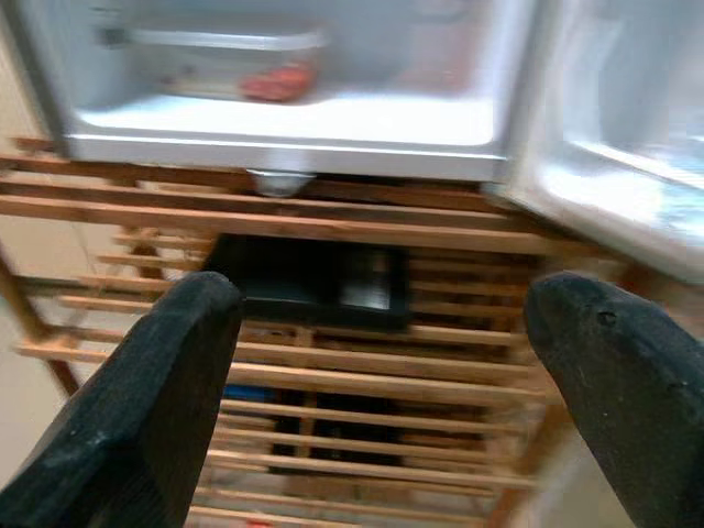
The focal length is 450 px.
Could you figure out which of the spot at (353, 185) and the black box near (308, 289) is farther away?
black box near (308, 289)
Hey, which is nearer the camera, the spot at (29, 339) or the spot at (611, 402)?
spot at (611, 402)
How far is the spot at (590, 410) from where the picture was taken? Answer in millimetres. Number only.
80
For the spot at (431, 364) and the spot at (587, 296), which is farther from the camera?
spot at (431, 364)
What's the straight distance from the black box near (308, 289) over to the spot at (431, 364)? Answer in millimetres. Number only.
155
